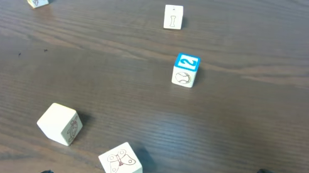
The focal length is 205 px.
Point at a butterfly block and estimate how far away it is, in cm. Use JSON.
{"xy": [120, 166], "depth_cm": 18.1}
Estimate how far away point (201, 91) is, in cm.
27.3
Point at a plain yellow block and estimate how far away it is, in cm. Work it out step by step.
Location: (60, 122)
Opposite edges: (45, 111), (76, 135)
Apparent size = √((76 − 45)² + (135 − 111)²) = 39 px
True size ≈ 4.0 cm
Distance from the camera = focal length × true size / apparent size = 205 × 4.0 / 39 = 21.0 cm
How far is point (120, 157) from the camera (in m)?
0.185
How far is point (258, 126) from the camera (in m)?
0.243
